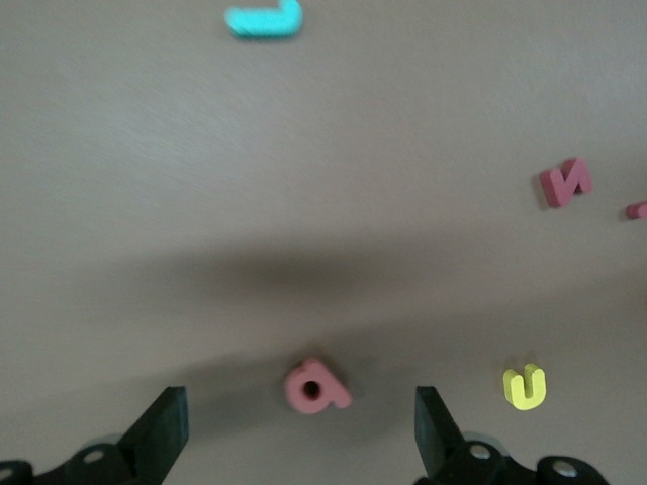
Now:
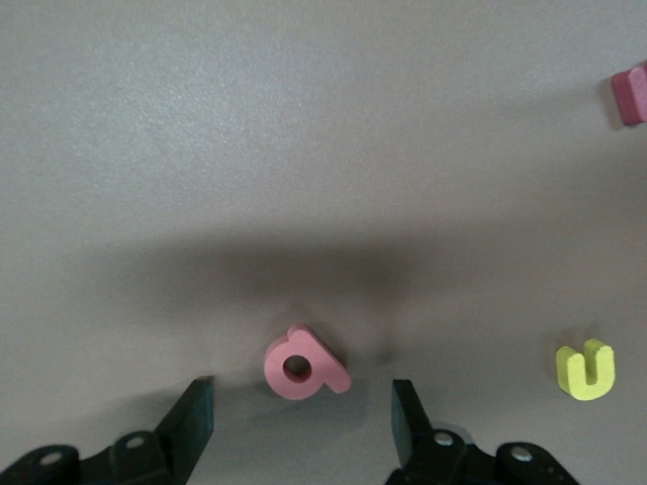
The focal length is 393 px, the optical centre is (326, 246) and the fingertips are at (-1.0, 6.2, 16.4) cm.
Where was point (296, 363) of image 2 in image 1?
[311, 386]
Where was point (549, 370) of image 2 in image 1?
[498, 387]
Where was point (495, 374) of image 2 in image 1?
[459, 391]
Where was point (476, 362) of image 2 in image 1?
[444, 382]
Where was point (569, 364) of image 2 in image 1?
[512, 382]
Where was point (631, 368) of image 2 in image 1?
[557, 385]
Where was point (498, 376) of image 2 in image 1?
[461, 392]
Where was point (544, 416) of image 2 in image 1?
[495, 423]
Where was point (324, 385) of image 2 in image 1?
[330, 402]
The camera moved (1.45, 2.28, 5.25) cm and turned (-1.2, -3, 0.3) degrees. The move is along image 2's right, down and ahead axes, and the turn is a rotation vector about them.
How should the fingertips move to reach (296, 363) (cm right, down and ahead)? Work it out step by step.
Same point in image 1: (311, 386)
Lens distortion: small
Without the rotation = (311, 386) rotated by (1.2, 3, -0.3) degrees = (332, 377)
Disparity in x = 332 − 296 = 36 px
Pixels from centre = 332 − 326 = 6 px
Depth = (focal length × move right − pixels from centre × move ahead) / disparity = (393 × 1.45 − 6 × 5.25) / 36 = (569.85 − 31.5) / 36 = 538.35 / 36 = 15.0 cm
Right of the camera = (x − centre x) × depth / focal length = (296 − 326) × 15.0 / 393 = -1.1 cm
Down from the camera = (y − centre y) × depth / focal length = (363 − 246) × 15.0 / 393 = 4.5 cm
From the fingertips = (right, down, depth) − fingertips = (-1.1, 4.5, 15.0) − (-1.0, 6.2, 16.4) = (-0.1, -1.7, -1.4) cm
Between the fingers? no
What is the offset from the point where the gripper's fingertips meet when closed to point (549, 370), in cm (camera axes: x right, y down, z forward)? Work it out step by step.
Same point in image 1: (498, 387)
Lens distortion: small
Without the rotation = (498, 387) rotated by (1.2, 3, -0.3) degrees = (522, 380)
Disparity in x = 522 − 549 = -27 px
Pixels from centre = 522 − 326 = 196 px
Depth = (focal length × move right − pixels from centre × move ahead) / disparity = (393 × 1.45 − 196 × 5.25) / (-27) = (569.85 − 1029) / (-27) = -459.15 / (-27) = 17.0 cm
Right of the camera ≈ 9.8 cm
Down from the camera ≈ 5.4 cm
From the fingertips = (right, down, depth) − fingertips = (9.8, 5.4, 17.0) − (-1.0, 6.2, 16.4) = (10.8, -0.8, 0.6) cm
Between the fingers? no
